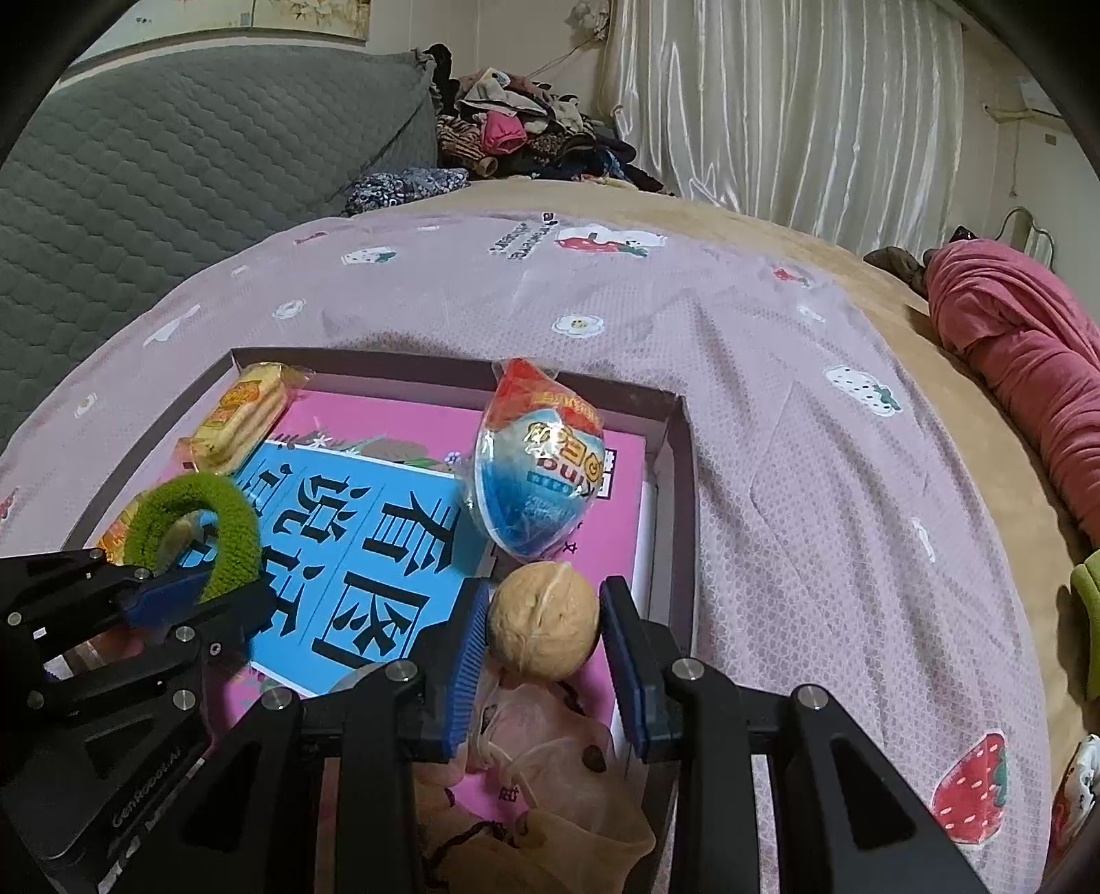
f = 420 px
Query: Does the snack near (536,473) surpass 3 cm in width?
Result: Yes
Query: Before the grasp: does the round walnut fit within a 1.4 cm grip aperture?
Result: No
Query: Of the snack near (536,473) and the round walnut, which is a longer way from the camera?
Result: My answer is the snack.
